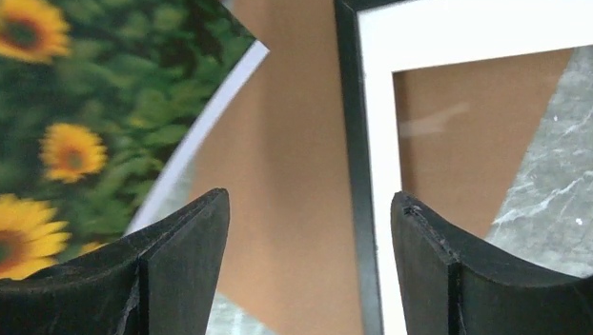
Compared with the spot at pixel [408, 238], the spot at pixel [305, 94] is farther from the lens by 270 millimetres.
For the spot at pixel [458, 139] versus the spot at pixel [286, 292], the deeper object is the spot at pixel [286, 292].
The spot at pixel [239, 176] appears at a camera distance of 447 millimetres.
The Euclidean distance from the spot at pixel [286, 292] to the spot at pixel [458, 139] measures 237 millimetres.
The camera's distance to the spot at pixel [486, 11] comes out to 285 millimetres.
